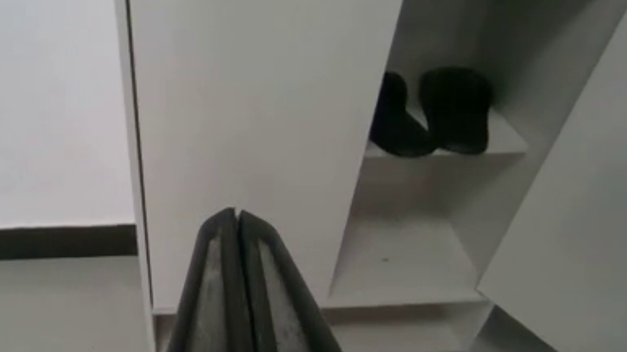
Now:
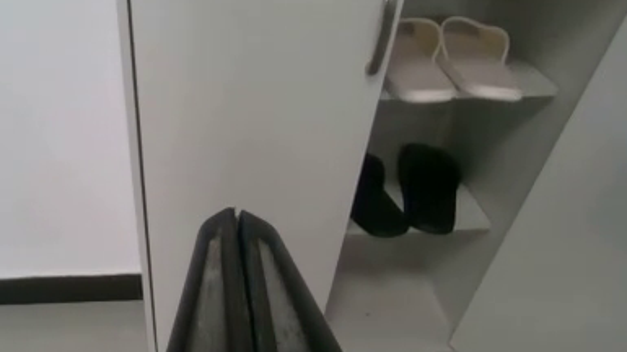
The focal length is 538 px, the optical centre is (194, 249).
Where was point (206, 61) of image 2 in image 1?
out of view
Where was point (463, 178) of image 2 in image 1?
[496, 99]
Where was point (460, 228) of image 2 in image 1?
[493, 152]
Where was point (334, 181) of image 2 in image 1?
[358, 71]
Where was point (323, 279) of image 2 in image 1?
[341, 201]
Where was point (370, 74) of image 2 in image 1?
out of view
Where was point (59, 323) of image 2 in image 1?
[46, 279]
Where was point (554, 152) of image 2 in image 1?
[612, 40]
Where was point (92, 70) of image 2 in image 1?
out of view
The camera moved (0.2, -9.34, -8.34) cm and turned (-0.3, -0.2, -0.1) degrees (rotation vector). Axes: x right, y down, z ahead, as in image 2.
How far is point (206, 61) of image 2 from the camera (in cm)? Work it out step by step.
Same point in image 1: out of view, so can't triangulate
Estimated depth ≈ 46.3 cm
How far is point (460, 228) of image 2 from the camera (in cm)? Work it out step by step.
Same point in image 1: (493, 152)
Lens distortion: small
Without the rotation = (493, 152) rotated by (0.3, 0.2, 0.1) degrees = (496, 149)
Parallax in y = 149 - 228 = -79 px
Pixels from centre = 149 - 249 = -100 px
Depth = (focal length × move down - pixels from centre × move ahead) / parallax = (538 × (-9.34) - (-100) × (-8.34)) / (-79) = (-5024.92 - 834) / (-79) = -5858.92 / (-79) = 74.2 cm
